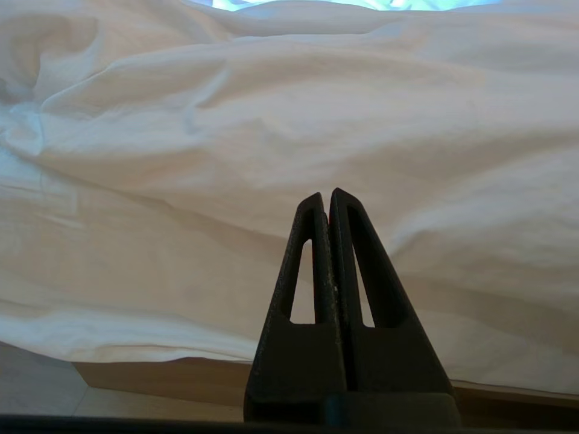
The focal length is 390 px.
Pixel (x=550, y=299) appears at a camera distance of 0.31 meters.
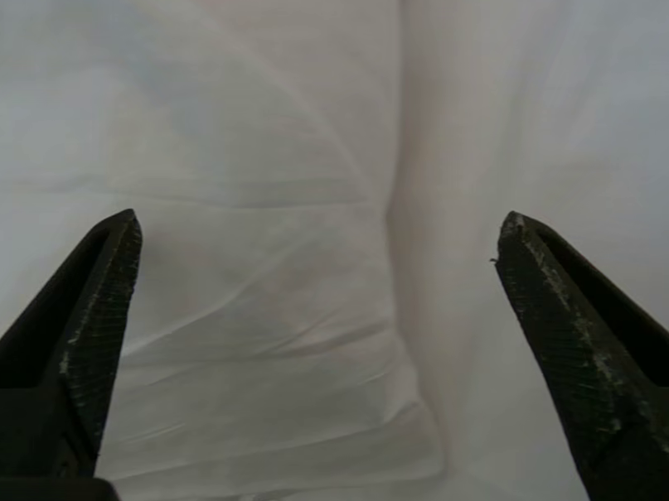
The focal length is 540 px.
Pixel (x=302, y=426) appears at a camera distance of 0.16 meters.
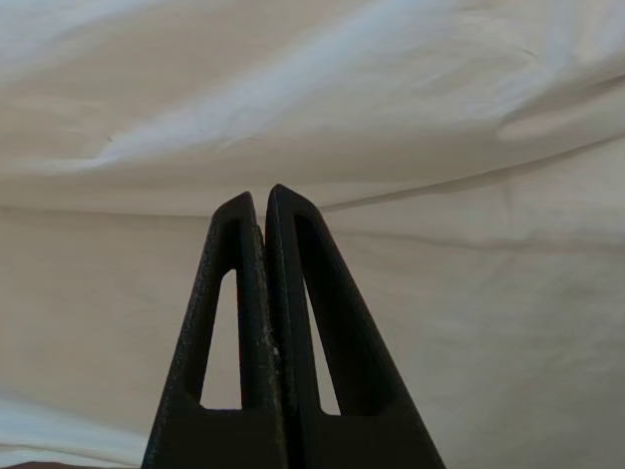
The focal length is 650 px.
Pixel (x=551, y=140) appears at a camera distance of 0.37 meters.
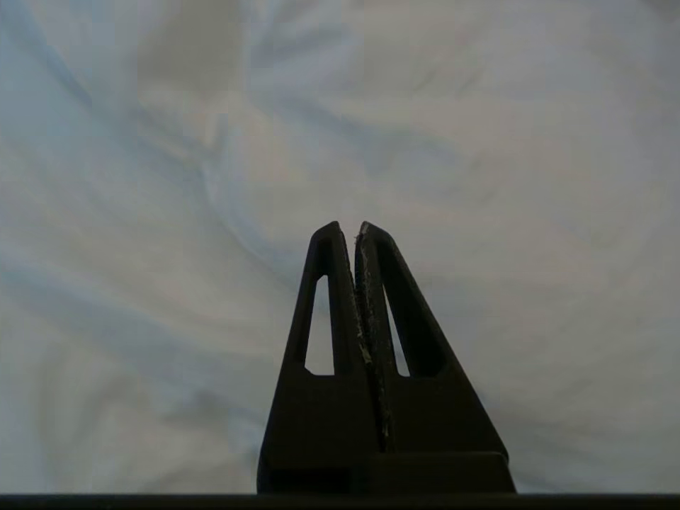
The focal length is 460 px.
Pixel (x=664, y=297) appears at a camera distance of 0.19 meters.
